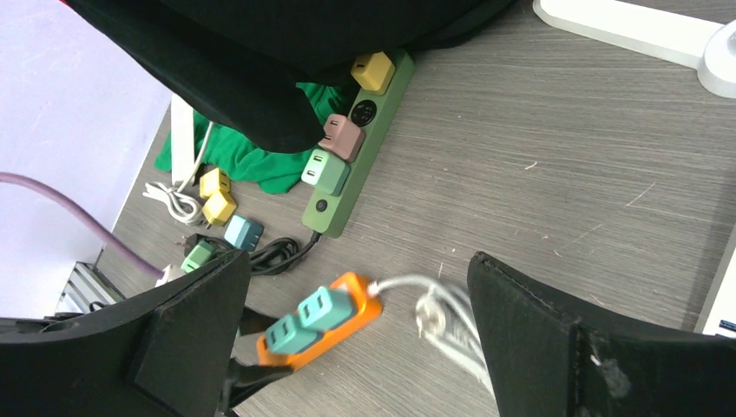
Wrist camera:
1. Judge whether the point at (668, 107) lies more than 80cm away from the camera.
No
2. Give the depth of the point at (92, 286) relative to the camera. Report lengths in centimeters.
77.0
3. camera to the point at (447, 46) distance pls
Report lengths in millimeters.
454
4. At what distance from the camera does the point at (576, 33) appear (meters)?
0.377
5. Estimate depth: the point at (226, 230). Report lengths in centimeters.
54.3
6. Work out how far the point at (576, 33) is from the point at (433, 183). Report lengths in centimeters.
20.8
